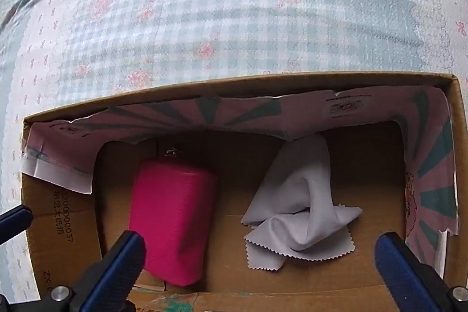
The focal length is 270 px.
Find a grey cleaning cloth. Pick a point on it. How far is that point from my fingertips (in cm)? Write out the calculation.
Where the fingertips would meet: pixel (261, 232), depth ≈ 12.9 cm
Grey cleaning cloth: pixel (295, 219), depth ≈ 19.8 cm
Ahead = object depth − fingertip depth = 19.8 − 12.9 = 6.9 cm
Right of the fingertips ≈ 2.6 cm
Down from the fingertips ≈ 0.9 cm
Straight-line distance = √(ahead² + right² + down²) = √(6.9² + 2.6² + 0.9²) = 7.4 cm
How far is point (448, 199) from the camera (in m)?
0.12
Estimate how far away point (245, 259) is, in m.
0.23
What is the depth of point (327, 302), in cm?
18.4
